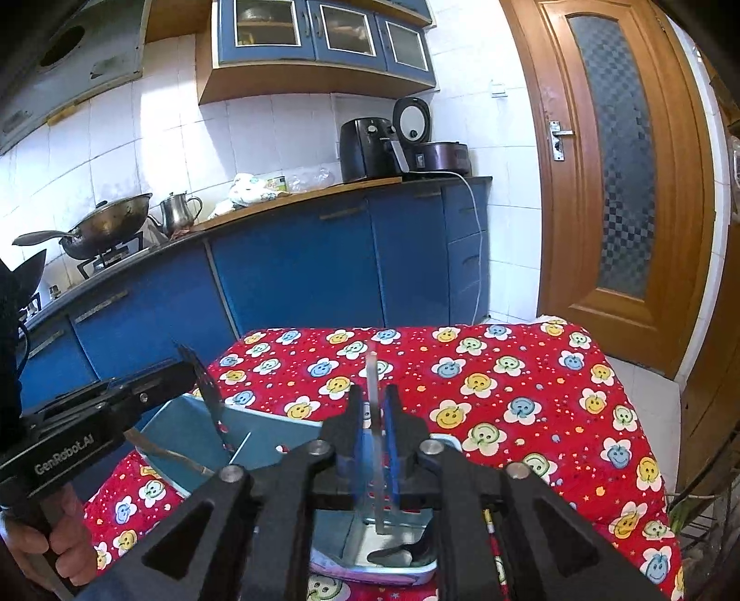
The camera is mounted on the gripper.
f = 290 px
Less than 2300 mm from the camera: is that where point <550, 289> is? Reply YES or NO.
YES.

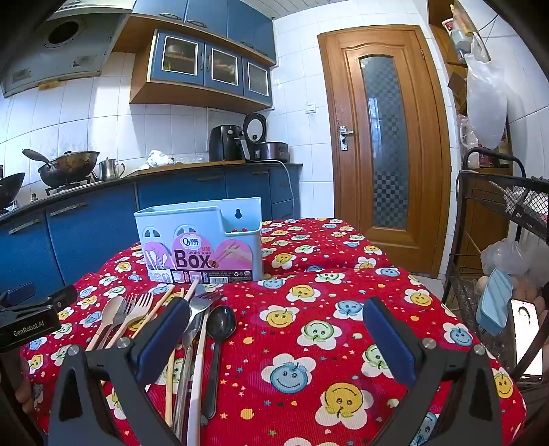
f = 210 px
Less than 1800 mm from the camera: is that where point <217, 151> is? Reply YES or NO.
YES.

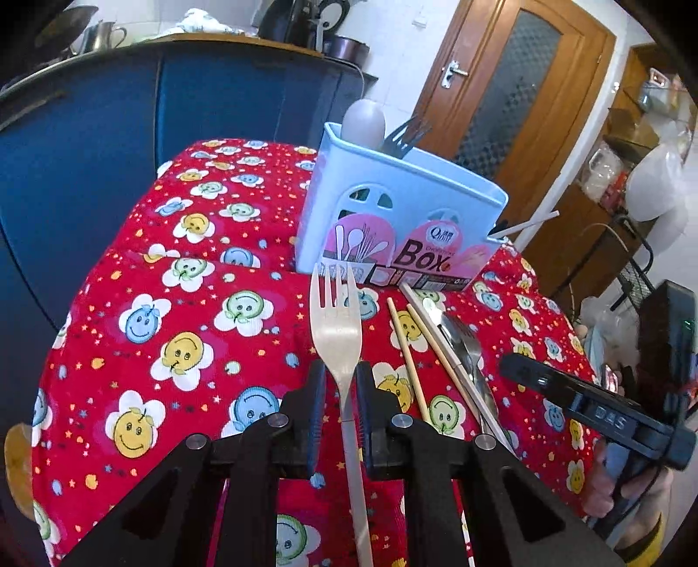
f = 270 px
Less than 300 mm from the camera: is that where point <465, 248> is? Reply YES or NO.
YES.

